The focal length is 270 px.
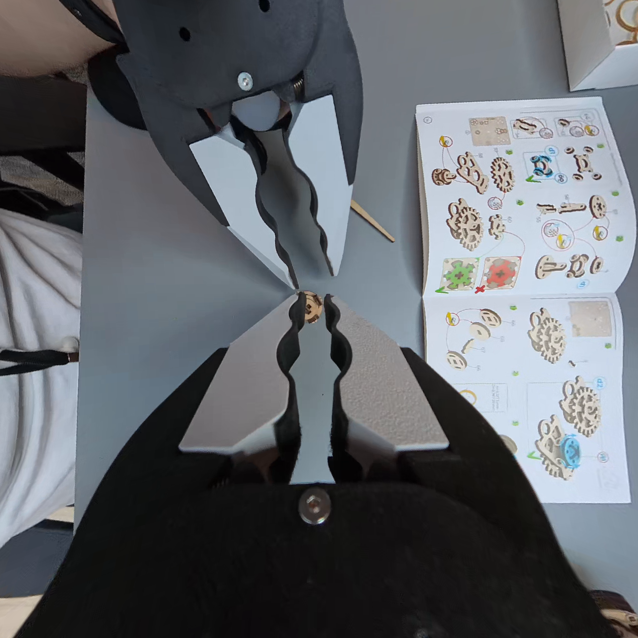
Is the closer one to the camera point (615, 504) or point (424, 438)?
point (424, 438)

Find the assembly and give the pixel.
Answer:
(312,309)

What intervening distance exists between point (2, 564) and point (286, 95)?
22.76 inches

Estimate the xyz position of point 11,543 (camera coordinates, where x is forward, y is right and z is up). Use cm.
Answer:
(32.6, -37.4, -27.3)

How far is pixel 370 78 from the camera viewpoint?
0.702ft

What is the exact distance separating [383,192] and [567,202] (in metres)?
0.127

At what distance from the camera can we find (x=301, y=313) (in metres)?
0.131

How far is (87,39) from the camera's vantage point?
0.611 ft

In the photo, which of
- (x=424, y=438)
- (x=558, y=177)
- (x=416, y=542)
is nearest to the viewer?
(x=416, y=542)

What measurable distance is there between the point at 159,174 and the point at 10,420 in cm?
21.4

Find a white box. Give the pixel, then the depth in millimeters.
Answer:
(593, 45), 185 millimeters

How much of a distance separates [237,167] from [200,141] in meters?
0.018

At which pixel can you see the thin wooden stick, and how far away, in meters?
[373, 223], 0.207 meters

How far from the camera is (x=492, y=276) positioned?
0.196 metres

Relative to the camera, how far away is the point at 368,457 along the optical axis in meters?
0.069

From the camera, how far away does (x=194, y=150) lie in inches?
4.87

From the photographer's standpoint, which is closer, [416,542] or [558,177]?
[416,542]

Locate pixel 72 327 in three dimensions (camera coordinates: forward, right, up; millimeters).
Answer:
(232, -213, -8)

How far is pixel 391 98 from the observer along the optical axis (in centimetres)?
21.3

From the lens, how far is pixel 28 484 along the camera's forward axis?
210 millimetres
